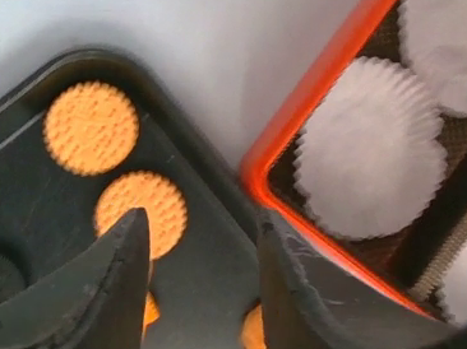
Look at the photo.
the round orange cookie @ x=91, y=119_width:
5.2 centimeters
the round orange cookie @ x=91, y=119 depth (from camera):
29.8 centimeters
